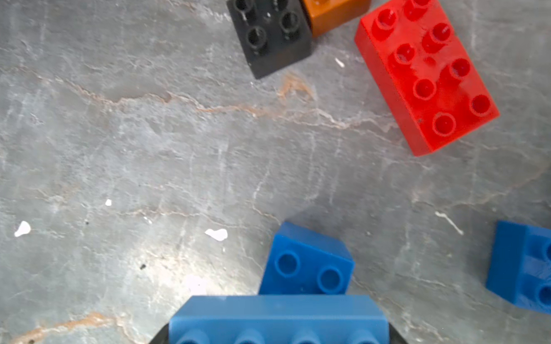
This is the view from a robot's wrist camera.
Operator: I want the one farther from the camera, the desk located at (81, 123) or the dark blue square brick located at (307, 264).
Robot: The desk
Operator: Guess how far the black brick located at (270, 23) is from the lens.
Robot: 129 millimetres
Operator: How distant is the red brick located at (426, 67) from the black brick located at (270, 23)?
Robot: 71 millimetres
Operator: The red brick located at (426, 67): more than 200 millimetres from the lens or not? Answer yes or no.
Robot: No
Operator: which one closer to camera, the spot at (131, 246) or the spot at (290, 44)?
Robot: The spot at (290, 44)
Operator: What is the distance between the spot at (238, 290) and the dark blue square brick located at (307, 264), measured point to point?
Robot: 58 millimetres
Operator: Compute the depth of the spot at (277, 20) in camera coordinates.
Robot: 129 millimetres
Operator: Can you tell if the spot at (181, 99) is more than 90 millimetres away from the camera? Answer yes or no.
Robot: Yes
